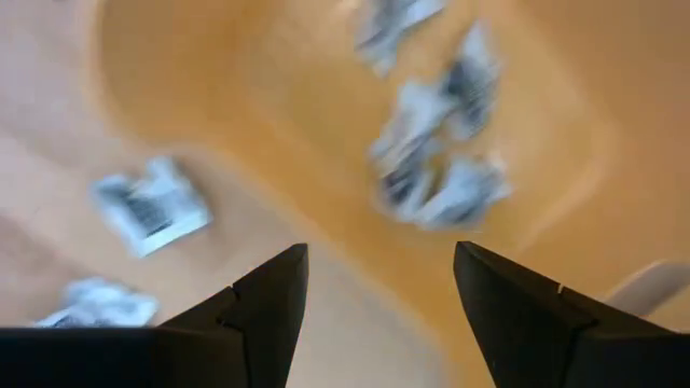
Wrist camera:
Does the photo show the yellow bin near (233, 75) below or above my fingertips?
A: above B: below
A

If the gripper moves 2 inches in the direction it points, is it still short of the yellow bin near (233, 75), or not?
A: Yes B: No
A

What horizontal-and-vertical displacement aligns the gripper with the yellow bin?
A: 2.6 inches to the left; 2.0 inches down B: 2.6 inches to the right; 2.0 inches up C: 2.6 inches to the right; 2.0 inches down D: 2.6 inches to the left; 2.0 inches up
D

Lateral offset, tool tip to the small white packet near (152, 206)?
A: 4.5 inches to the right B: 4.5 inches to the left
B

